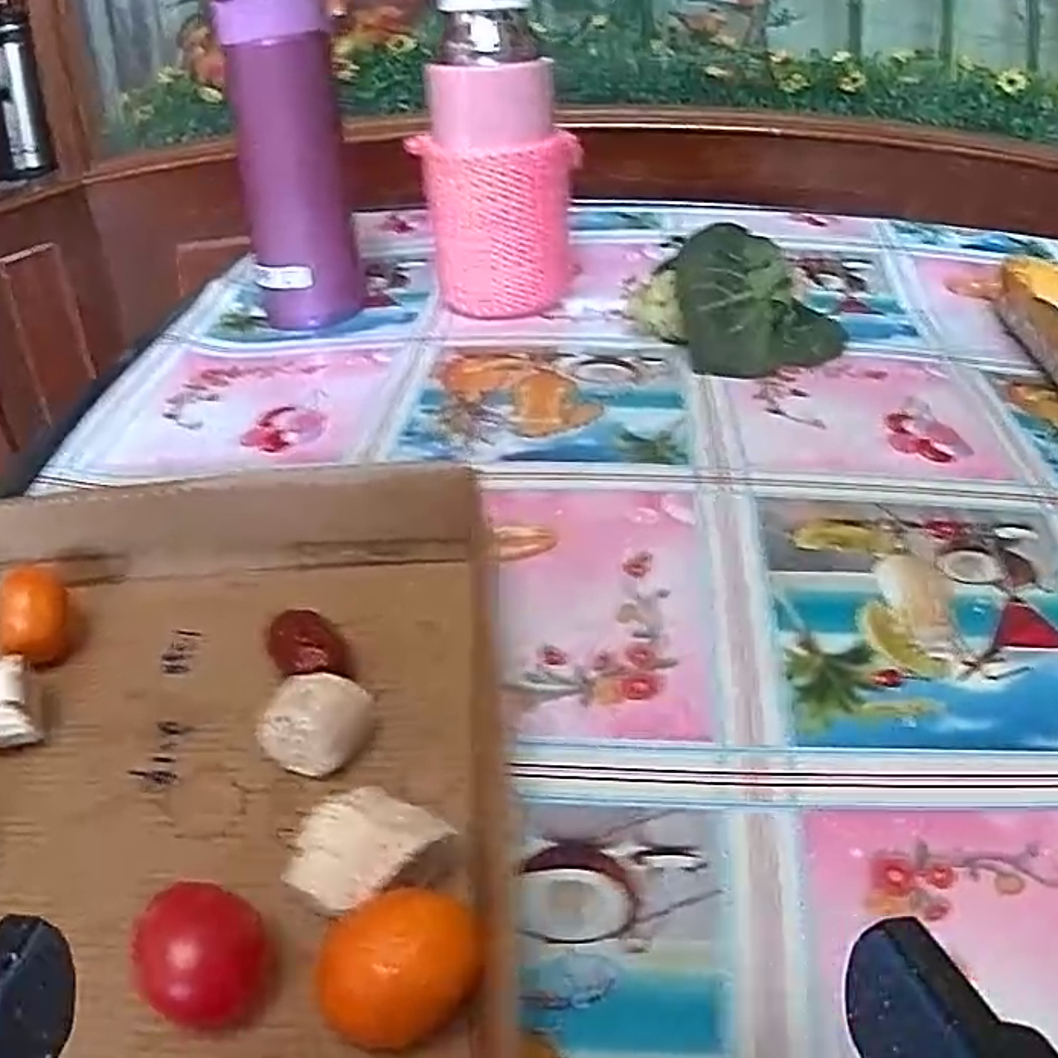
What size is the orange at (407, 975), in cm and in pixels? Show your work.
Actual size ≈ 2.9 cm
Opposite edges: (347, 915), (450, 1018)
Size in pixels = √((450 − 347)² + (1018 − 915)²) = 146 px
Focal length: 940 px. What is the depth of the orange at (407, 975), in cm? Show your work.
Depth = focal length × actual size / size in pixels = 940 × 2.9 / 146 = 18.7 cm
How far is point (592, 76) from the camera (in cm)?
119.1
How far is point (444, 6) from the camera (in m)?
0.406
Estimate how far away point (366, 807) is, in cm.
20.7
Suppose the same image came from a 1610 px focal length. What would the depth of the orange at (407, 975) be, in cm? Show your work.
Depth = focal length × actual size / size in pixels = 1610 × 2.9 / 146 = 32.0 cm
